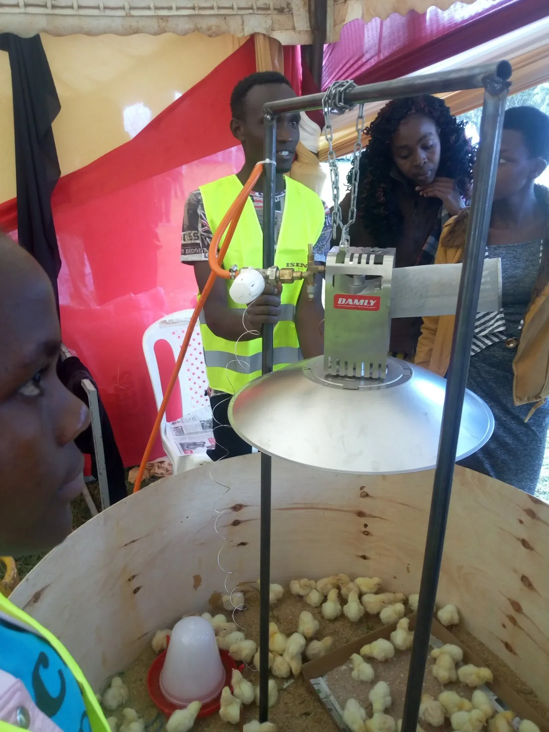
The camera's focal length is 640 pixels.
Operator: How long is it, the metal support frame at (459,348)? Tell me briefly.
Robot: In real life, the metal support frame at (459,348) is about 115.7 centimeters long.
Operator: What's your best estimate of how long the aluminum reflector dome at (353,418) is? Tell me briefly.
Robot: The length of the aluminum reflector dome at (353,418) is about 47.4 centimeters.
